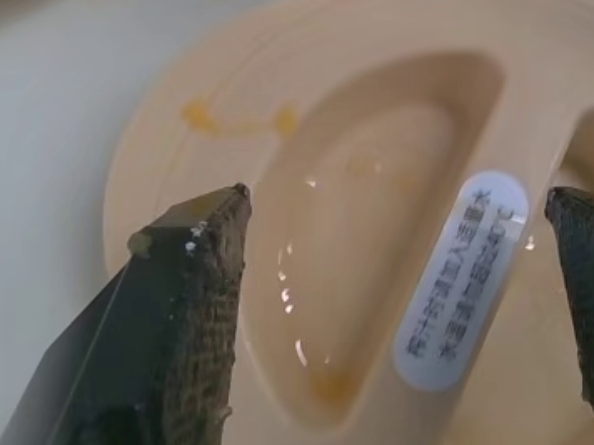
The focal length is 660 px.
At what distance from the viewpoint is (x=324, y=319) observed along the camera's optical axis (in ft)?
0.427

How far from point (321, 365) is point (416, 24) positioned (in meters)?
0.069

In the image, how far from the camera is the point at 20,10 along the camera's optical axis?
16.4 cm

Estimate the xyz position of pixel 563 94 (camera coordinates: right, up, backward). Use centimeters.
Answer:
(5.1, 2.4, -12.1)

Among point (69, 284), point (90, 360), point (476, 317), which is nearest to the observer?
point (90, 360)

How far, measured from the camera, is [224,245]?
97 millimetres

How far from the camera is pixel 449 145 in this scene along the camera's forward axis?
0.427ft

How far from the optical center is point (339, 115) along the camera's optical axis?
0.130 m

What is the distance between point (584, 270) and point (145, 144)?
0.083 m

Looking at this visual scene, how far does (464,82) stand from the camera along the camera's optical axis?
126mm

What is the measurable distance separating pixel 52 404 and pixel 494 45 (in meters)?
0.100

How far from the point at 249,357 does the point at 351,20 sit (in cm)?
6.8

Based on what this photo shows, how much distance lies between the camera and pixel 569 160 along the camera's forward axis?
0.129m

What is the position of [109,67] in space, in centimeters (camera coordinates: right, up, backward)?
(-4.5, 3.8, -15.9)

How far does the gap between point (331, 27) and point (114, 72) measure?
58 mm

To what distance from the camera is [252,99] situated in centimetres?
12.7

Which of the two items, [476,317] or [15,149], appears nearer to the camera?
[476,317]

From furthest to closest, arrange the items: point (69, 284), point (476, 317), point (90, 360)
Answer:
point (69, 284), point (476, 317), point (90, 360)

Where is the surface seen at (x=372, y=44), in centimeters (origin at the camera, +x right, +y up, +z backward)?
(1.5, 3.5, -12.7)

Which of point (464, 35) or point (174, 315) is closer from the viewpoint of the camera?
point (174, 315)

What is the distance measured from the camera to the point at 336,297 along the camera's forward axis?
0.131 meters

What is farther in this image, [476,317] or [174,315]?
[476,317]

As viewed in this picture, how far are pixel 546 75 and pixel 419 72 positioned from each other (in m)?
0.024
